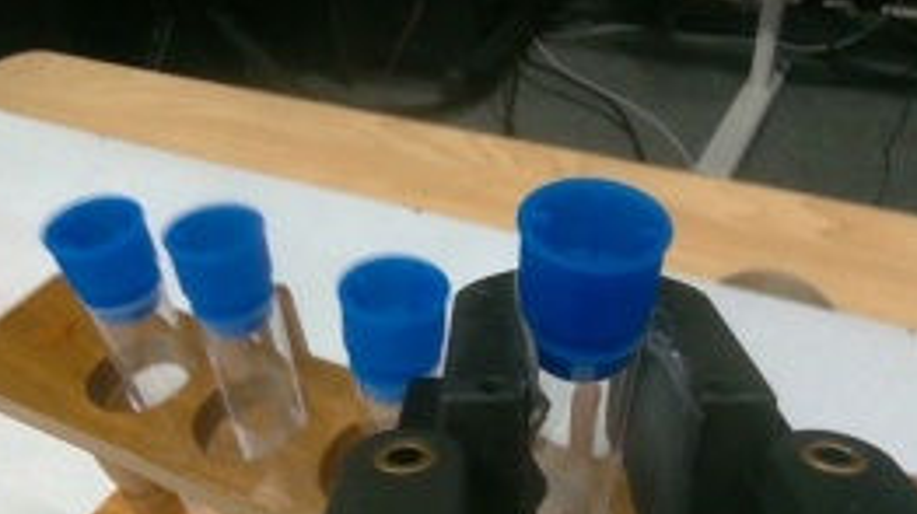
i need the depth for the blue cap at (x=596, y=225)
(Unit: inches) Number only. 2.7
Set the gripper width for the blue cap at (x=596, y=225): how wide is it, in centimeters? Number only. 1.2
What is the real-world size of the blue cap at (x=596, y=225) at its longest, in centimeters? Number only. 1.9
